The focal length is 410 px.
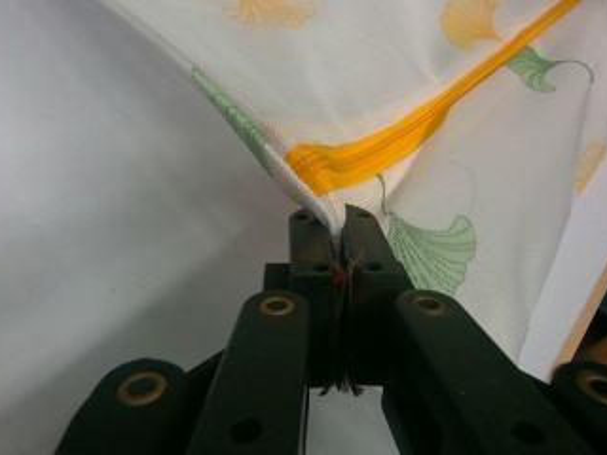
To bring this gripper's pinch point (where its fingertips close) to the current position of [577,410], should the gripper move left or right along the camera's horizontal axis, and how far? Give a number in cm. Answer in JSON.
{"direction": "right", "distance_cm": 3.1}

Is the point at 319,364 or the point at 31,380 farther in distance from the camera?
the point at 31,380

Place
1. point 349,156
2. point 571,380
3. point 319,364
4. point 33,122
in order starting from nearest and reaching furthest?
point 571,380 < point 319,364 < point 33,122 < point 349,156

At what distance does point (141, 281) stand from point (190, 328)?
0.070 feet

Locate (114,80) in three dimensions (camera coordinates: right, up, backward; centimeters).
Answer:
(-7.0, 5.5, -15.1)

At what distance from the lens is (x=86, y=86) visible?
14.6 centimetres

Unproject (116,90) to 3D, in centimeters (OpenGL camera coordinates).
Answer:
(-6.9, 5.1, -15.0)

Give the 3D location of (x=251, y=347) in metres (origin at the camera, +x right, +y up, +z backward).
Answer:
(-0.008, -0.018, -0.063)

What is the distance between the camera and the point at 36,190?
12.4 centimetres

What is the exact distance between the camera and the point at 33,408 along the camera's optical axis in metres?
0.104

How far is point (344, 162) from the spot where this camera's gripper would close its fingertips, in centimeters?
6.0

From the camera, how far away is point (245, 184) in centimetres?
15.1

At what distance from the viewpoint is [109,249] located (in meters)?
0.125

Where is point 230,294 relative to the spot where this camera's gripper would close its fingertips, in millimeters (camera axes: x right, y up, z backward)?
(-30, -15, -22)

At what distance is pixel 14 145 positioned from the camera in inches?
4.99

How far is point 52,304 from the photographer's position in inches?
4.50

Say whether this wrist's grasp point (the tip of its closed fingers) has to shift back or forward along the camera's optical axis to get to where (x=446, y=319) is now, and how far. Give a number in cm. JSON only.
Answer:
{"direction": "back", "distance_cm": 4.3}

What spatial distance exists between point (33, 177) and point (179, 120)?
5.2 centimetres

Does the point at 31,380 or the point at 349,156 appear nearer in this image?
the point at 31,380

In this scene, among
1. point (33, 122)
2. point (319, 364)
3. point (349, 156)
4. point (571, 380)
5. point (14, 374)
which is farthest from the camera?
point (349, 156)

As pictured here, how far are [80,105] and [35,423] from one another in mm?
101

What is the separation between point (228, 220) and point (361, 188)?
0.056m

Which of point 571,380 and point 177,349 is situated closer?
point 571,380

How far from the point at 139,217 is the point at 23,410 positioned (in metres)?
0.061

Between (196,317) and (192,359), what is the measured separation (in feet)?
0.040

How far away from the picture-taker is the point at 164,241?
132 millimetres

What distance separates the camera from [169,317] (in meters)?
0.123
